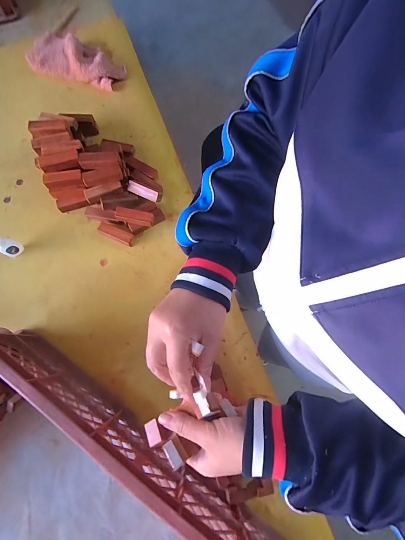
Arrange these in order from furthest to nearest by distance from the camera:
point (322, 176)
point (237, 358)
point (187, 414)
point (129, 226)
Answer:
point (129, 226) > point (237, 358) > point (187, 414) > point (322, 176)

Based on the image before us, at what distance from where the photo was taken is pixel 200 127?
1.87 m

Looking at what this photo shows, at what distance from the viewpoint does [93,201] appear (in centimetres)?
57.7

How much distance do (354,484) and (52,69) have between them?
96.1 centimetres

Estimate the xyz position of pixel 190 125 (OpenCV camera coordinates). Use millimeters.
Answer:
(-81, -983, 1854)

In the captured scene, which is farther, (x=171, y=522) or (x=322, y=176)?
(x=171, y=522)

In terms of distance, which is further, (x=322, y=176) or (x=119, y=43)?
(x=119, y=43)

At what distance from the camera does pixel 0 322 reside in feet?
1.72

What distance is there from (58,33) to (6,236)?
588 mm

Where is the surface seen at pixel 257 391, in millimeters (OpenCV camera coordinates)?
(104, 230, 513)

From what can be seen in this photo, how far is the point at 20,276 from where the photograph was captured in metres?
0.56

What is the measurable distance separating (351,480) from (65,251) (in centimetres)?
58.9

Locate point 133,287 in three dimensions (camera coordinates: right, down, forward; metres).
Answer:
(-0.141, 0.035, 0.559)

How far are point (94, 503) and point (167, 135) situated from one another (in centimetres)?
74.9

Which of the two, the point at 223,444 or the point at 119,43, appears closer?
the point at 223,444

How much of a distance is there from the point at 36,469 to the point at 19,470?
0.03m

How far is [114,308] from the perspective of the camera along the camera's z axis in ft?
1.80

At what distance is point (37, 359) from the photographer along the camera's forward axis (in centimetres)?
43.7

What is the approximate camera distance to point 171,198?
0.62 metres

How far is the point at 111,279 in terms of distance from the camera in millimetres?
559

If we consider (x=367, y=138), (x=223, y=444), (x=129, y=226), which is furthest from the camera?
(x=129, y=226)

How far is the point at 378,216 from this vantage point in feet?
0.59

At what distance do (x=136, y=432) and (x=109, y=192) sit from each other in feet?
1.51
